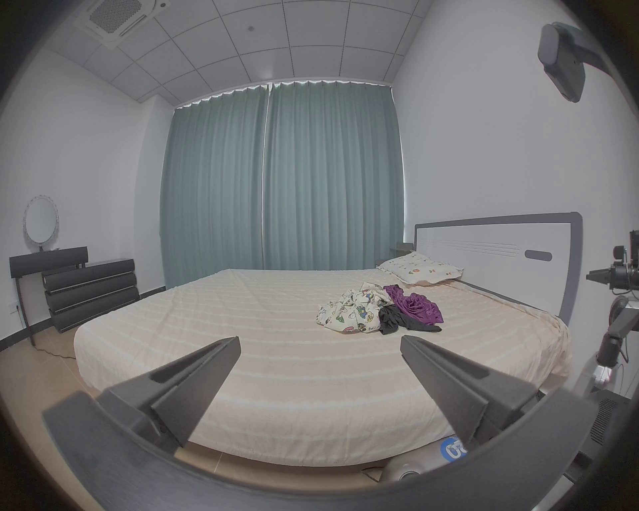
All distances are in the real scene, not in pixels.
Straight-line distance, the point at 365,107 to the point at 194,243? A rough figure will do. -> About 286 cm apart.
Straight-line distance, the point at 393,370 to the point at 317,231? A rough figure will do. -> About 171 cm apart.
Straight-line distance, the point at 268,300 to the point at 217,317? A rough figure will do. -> About 28 cm apart.
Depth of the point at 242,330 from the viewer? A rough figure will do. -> The point at 242,330 sits about 56 cm away.
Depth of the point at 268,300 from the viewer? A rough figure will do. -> Estimated at 86 cm.
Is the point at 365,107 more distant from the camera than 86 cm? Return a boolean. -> True
